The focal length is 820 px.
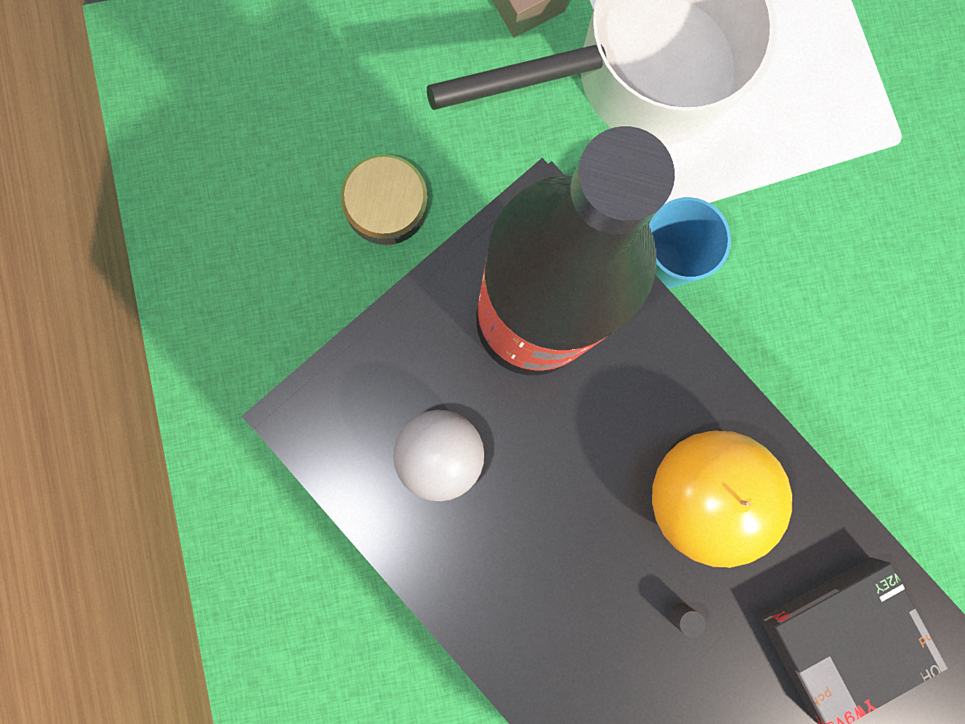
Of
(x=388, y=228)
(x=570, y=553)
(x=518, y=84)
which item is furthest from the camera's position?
(x=388, y=228)

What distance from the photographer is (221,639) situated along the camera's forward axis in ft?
2.588

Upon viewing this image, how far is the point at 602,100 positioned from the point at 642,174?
60.6cm

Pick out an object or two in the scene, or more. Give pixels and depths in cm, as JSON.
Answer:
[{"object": "box", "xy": [853, 643], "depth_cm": 51.1}, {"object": "ball", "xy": [438, 455], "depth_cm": 48.4}]

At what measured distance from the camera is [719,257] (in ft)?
2.430

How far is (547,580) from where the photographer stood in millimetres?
535

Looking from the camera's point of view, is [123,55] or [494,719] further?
[123,55]

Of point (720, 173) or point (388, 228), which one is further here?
point (720, 173)

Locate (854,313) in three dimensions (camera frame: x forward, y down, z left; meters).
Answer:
(0.843, -0.050, -0.383)

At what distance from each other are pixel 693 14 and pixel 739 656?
0.651 m

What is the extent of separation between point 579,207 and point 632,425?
1.005ft

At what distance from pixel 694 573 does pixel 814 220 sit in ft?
1.543

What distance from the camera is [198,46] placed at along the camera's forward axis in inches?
33.30

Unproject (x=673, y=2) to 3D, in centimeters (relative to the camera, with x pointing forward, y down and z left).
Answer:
(86.5, -37.9, -20.2)

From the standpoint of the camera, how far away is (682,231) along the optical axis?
801mm

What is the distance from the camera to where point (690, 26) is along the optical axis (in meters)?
0.863

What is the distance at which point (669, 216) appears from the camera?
0.770 meters

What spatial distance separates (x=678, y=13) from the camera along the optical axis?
0.864 m
